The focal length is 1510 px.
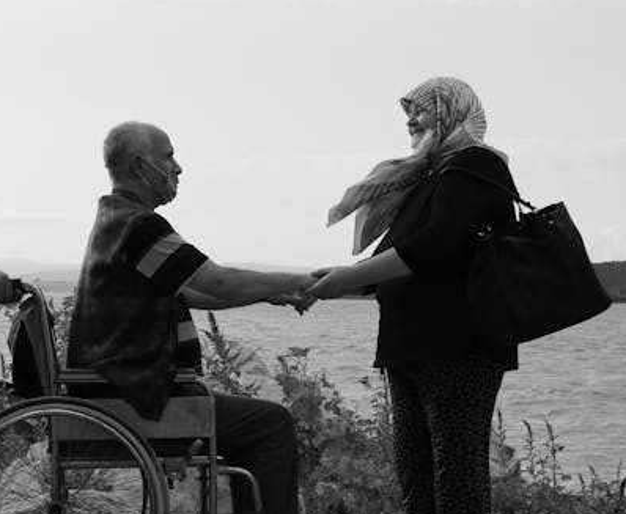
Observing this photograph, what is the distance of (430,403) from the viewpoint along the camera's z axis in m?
5.49

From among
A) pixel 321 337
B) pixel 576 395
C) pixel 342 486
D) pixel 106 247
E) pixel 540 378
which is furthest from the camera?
pixel 321 337

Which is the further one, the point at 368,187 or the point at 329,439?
the point at 329,439

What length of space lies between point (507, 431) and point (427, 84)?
13.2 metres

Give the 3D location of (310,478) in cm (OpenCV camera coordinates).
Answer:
(-2, 116, 798)

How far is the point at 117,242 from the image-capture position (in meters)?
5.15

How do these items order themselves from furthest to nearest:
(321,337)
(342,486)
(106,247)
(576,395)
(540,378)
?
(321,337) > (540,378) > (576,395) > (342,486) > (106,247)

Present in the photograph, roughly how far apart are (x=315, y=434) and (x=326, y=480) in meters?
0.39

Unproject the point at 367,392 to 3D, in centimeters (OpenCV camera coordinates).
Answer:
(71, 178, 2020)

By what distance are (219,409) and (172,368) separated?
332mm

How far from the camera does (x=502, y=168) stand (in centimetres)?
544

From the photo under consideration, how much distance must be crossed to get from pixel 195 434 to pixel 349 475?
9.90 feet

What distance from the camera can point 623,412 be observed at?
2287cm

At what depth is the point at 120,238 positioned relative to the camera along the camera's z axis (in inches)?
202

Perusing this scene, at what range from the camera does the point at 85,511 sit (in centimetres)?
604

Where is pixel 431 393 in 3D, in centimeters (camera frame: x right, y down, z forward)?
(42, 49, 547)

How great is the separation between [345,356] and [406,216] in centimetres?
2746

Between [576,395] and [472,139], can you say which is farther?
[576,395]

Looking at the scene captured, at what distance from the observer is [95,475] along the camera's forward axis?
6302mm

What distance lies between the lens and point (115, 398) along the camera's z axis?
523cm

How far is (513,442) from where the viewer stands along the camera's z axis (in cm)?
1769

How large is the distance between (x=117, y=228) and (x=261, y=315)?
69.5m

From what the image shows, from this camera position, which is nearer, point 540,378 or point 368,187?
point 368,187
